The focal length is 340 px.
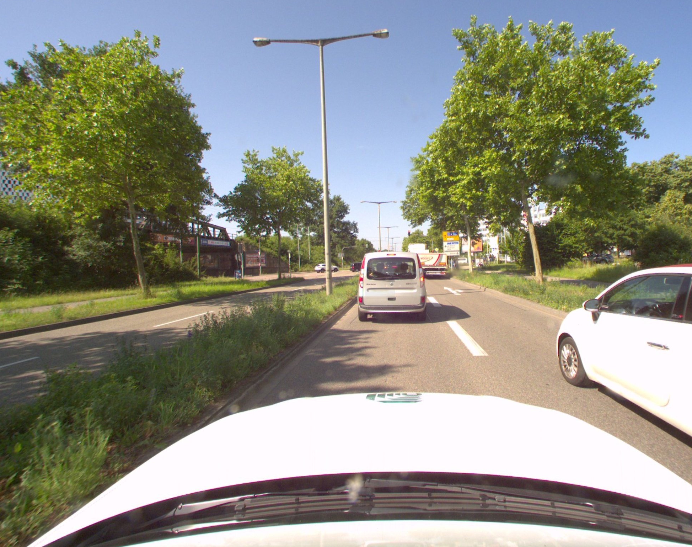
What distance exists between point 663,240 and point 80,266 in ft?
120

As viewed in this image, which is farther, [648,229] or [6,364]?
[648,229]

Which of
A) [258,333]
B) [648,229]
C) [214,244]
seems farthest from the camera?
[214,244]

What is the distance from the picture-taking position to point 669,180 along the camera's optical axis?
64.0 metres

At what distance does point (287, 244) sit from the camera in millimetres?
77674

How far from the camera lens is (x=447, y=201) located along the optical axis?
28.8 meters

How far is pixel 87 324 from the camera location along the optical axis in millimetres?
11588

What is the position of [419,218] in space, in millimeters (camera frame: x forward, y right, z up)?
(42178, 9399, 6771)

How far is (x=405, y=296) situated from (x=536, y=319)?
3.64 metres

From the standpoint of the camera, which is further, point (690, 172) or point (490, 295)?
point (690, 172)

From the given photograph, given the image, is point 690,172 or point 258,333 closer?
point 258,333

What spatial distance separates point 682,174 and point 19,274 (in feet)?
322

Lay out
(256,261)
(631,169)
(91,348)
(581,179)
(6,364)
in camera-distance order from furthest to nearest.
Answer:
1. (256,261)
2. (581,179)
3. (631,169)
4. (91,348)
5. (6,364)

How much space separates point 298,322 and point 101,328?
21.6 ft

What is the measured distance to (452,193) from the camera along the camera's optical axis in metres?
27.3

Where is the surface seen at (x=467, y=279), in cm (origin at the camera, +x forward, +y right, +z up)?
(2293, 844, -44)

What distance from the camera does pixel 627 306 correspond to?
2988 millimetres

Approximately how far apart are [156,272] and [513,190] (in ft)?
98.5

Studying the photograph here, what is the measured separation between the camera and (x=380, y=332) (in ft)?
24.7

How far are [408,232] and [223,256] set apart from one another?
35.1 m

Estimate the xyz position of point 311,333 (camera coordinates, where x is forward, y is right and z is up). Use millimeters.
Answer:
(7053, -638, -1172)

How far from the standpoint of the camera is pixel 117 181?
54.9ft

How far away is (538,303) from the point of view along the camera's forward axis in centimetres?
1046
